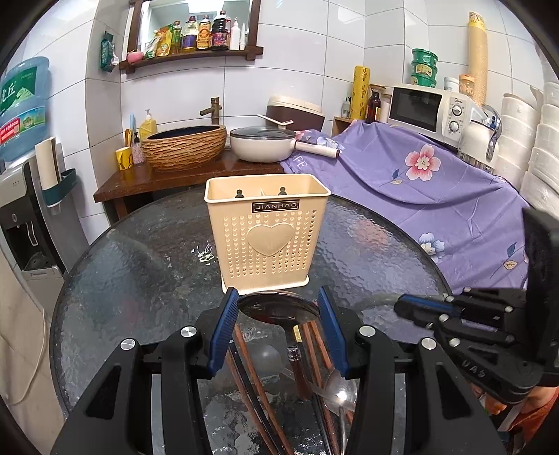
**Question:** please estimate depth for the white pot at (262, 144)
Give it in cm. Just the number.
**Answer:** 75.9

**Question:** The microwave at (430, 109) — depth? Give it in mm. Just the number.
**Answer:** 649

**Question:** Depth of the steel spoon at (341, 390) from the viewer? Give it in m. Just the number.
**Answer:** 0.178

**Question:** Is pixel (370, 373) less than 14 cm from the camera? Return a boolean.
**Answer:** True

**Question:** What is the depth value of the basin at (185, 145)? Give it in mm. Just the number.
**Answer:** 684

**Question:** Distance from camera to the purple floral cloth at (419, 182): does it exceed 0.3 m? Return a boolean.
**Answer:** True

